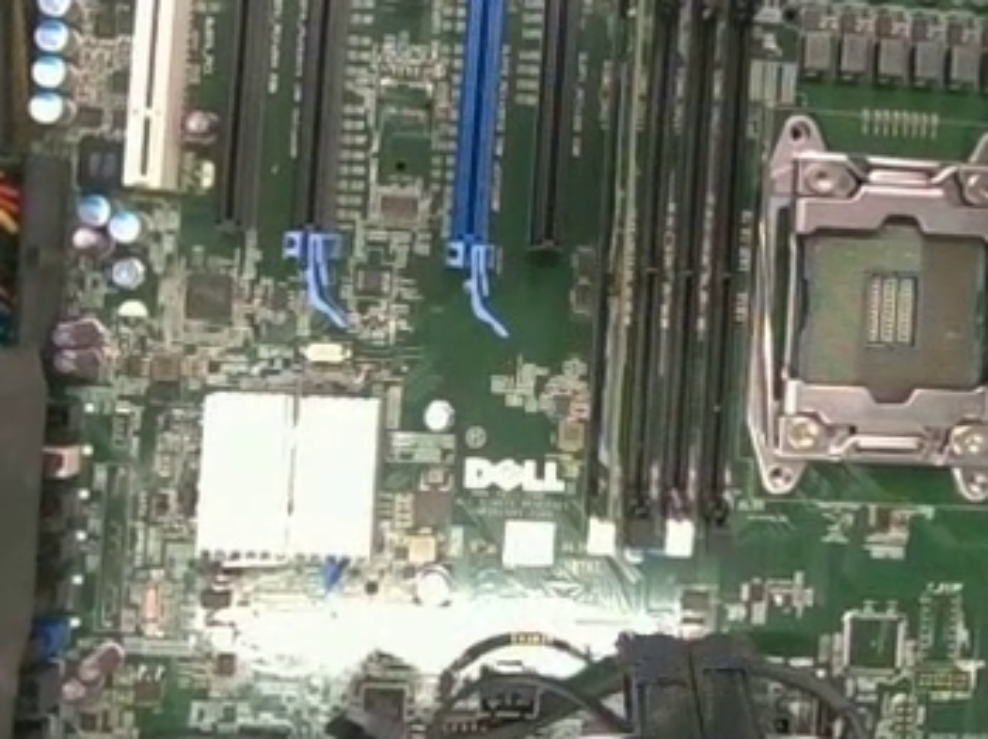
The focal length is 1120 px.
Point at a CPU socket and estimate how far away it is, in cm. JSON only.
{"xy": [896, 356], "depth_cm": 31.1}
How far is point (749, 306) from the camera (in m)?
0.308
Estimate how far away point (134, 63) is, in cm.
28.1
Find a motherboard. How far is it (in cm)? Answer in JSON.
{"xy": [613, 210], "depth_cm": 30.6}
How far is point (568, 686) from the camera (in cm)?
29.7
